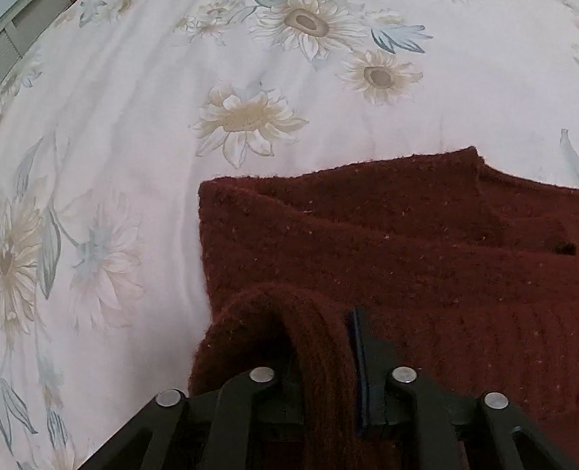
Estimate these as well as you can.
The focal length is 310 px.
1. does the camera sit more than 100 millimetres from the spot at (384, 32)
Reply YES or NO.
YES.
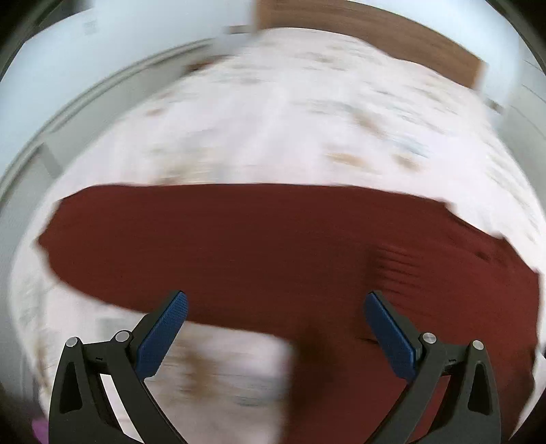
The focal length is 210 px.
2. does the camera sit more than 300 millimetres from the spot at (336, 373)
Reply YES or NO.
NO.
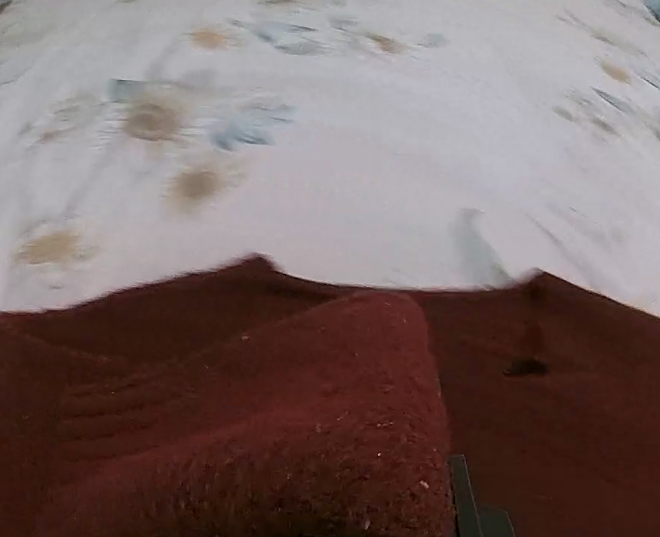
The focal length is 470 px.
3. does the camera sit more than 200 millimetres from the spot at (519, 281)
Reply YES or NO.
YES.
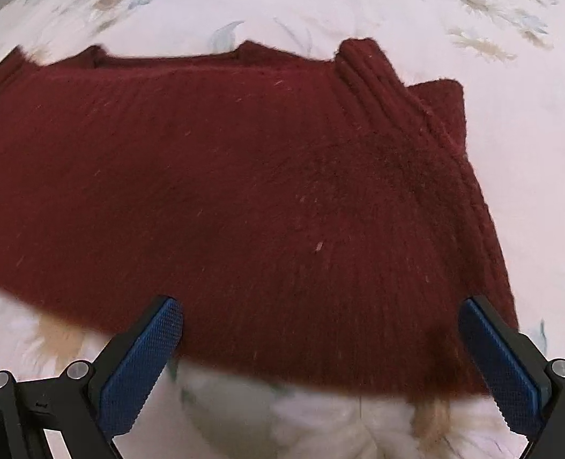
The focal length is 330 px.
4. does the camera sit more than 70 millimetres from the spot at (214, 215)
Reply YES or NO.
YES.
